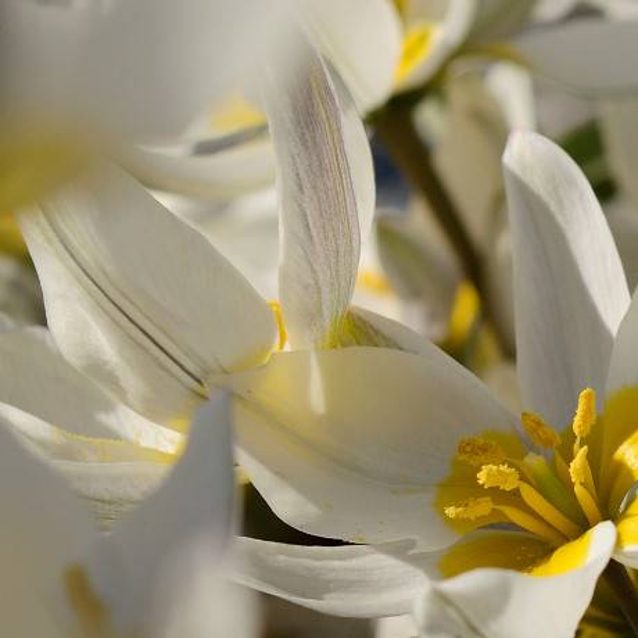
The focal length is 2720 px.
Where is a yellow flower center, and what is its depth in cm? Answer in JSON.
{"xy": [565, 484], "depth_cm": 25.4}
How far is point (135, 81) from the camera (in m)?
0.178
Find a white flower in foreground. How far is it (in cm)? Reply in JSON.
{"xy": [570, 425], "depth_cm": 25.5}
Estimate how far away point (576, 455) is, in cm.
25.0
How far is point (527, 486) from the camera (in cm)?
25.0
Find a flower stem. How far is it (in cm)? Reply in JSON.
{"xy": [436, 200], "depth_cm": 33.3}
